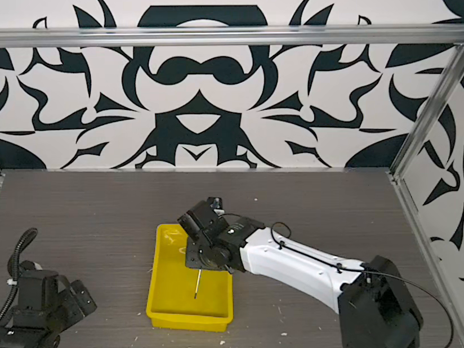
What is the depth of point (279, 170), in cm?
126.5
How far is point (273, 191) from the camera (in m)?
1.262
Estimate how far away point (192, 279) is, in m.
0.939
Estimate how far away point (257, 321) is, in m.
0.959
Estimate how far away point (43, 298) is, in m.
0.668
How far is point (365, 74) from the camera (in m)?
1.048
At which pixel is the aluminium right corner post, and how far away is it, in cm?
(458, 66), 99.6 cm
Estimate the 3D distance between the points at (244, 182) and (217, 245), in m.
0.588
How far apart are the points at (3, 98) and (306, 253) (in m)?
0.868
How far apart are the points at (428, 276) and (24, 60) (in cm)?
109.6
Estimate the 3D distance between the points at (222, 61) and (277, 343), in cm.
66.0
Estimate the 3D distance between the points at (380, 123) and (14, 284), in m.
1.011
